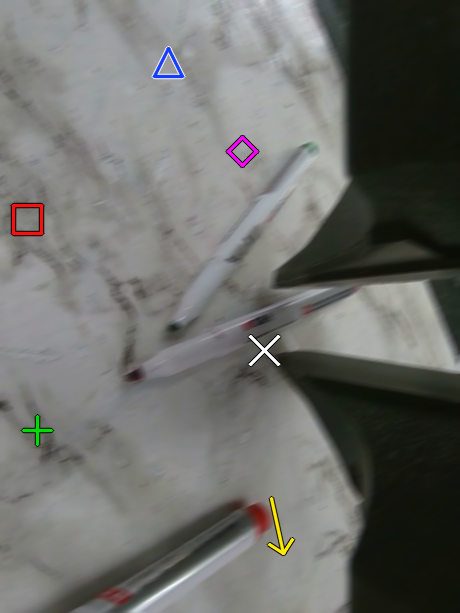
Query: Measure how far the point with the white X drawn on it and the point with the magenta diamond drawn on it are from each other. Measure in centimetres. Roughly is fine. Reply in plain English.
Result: Just about 9 centimeters.
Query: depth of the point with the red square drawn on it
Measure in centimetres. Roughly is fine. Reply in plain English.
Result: Close to 10 centimeters.
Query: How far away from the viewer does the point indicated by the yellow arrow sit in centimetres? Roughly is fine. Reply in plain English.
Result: Somewhere near 13 centimeters.
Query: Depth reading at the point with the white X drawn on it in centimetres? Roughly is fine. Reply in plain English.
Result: The depth is 15 centimeters.
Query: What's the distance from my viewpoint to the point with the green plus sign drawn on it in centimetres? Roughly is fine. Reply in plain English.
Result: It's about 9 centimeters away.
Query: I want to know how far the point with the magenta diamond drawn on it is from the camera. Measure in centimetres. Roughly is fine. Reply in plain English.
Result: 16 centimeters or so.
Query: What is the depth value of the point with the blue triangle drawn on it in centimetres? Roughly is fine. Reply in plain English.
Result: Roughly 14 centimeters from the viewpoint.
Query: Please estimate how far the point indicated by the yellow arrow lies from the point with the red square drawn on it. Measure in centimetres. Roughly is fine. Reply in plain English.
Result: That's roughly 14 centimeters.
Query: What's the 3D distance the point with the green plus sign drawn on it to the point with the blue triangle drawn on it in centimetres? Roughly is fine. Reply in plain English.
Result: Around 14 centimeters, point to point.
